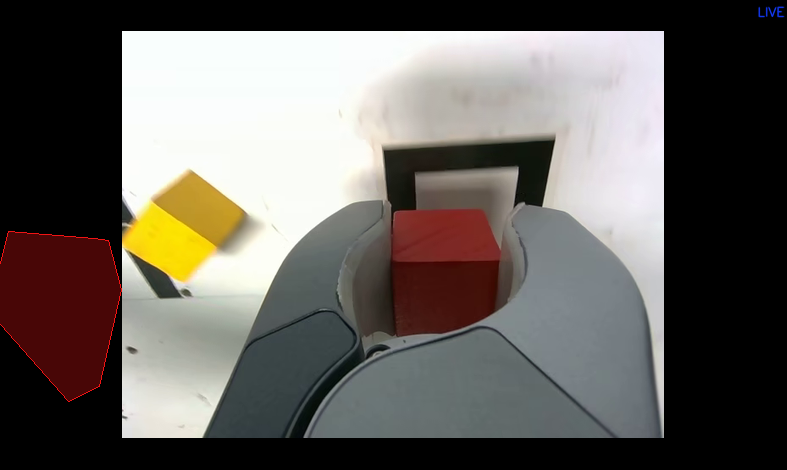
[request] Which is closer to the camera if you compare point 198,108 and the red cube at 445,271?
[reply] the red cube at 445,271
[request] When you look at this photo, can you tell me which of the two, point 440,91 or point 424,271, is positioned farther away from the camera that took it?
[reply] point 440,91
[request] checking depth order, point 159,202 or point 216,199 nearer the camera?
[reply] point 159,202
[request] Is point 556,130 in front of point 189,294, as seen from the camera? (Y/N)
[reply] Y
